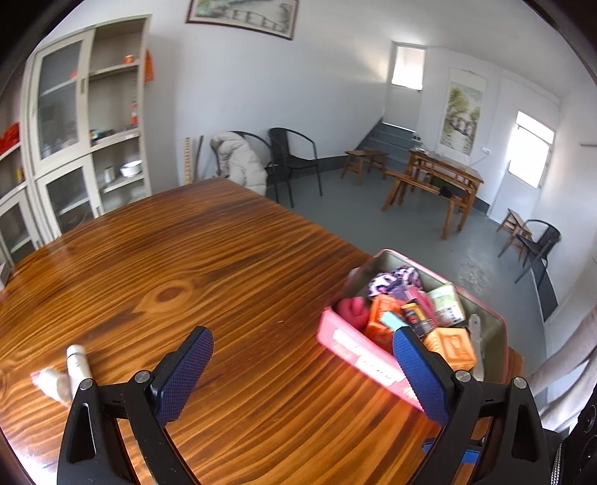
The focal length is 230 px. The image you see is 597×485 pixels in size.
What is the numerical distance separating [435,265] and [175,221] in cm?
194.1

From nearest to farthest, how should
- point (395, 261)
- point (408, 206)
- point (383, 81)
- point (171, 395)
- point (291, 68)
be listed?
point (171, 395) < point (395, 261) < point (291, 68) < point (408, 206) < point (383, 81)

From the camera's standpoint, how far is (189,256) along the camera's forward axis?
0.375 metres

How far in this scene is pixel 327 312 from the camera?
24.1 centimetres

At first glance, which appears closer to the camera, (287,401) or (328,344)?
(287,401)

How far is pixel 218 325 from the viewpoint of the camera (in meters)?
0.274

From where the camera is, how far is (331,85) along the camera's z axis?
2.382 metres

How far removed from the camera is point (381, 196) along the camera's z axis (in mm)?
2800

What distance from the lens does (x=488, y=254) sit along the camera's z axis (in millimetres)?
2067

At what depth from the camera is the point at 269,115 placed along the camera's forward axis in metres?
2.056

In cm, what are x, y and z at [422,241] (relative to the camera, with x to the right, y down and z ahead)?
(118.4, -20.2, 204.9)

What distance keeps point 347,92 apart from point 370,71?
2.707 feet

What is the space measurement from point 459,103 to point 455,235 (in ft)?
8.591

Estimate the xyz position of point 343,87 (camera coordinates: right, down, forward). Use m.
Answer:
(0.584, -2.491, 2.552)

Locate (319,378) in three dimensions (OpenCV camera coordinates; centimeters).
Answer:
(1.9, 13.1, 23.4)

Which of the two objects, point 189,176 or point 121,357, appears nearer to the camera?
point 121,357

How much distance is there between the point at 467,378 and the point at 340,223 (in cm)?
210.7

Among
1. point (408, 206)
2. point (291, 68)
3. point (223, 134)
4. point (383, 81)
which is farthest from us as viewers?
point (383, 81)

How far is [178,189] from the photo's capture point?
2.010 feet

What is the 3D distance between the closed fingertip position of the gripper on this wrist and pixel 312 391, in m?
0.139

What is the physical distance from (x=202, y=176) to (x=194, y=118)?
570 millimetres

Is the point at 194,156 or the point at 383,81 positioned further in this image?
the point at 383,81

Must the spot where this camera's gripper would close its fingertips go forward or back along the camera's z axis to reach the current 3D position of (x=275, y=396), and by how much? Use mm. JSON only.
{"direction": "forward", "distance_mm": 81}

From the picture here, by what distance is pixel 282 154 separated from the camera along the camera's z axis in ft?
6.968

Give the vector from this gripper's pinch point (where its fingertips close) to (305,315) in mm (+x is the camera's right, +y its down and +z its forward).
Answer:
(4, 37, 174)

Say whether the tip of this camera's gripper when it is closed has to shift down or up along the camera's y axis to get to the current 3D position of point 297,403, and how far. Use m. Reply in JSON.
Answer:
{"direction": "down", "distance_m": 0.113}

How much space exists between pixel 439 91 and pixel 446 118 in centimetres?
53.7
